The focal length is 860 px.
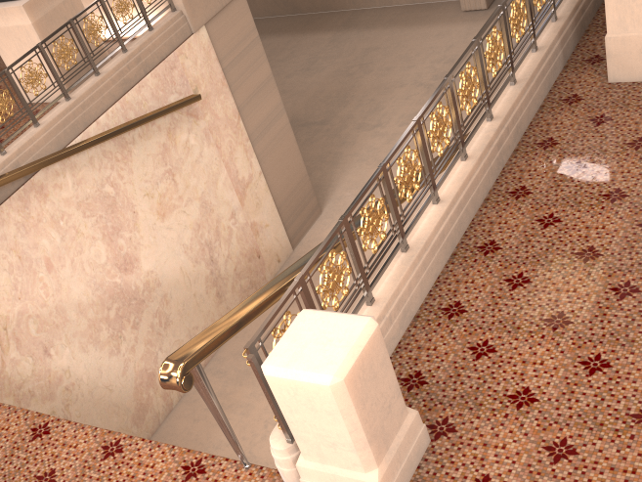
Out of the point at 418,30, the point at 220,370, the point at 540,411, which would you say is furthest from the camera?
the point at 418,30

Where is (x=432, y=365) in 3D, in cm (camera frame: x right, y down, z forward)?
(56, 62, 430)

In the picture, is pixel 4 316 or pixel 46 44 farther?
pixel 46 44

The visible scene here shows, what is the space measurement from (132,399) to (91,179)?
224cm

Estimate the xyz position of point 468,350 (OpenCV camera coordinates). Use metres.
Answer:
(0.75, 0.55, 4.31)

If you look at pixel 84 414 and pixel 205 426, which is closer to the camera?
pixel 84 414

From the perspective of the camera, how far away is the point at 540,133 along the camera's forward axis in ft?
18.9

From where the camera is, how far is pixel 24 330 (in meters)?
7.63

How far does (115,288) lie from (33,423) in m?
3.72

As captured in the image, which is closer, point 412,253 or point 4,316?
point 412,253

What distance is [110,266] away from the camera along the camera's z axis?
27.8 ft

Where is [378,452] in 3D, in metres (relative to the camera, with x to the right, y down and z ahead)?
(0.24, 0.88, 3.51)

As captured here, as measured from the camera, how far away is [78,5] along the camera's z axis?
8.92 m

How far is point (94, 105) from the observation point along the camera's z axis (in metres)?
8.29

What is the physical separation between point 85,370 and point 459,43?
8931 mm

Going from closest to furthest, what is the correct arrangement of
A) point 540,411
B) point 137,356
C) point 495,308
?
point 540,411
point 495,308
point 137,356

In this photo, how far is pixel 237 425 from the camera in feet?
28.7

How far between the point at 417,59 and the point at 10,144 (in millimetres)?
7856

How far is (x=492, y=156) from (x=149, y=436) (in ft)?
17.2

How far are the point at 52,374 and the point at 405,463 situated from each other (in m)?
5.09

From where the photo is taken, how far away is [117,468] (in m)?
4.36

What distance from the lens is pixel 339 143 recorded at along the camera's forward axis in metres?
13.1

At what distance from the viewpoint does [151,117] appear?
8.61 m
